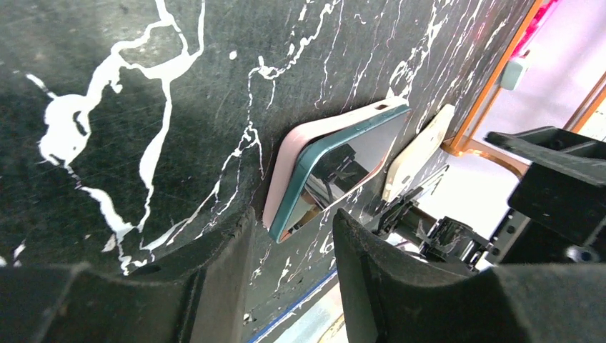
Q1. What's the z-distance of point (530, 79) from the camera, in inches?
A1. 24.1

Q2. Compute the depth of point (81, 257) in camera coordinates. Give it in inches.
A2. 4.2

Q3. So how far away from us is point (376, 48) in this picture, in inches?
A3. 7.4

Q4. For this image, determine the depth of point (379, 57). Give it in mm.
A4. 199

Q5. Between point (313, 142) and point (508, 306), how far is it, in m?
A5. 0.130

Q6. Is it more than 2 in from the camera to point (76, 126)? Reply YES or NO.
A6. YES

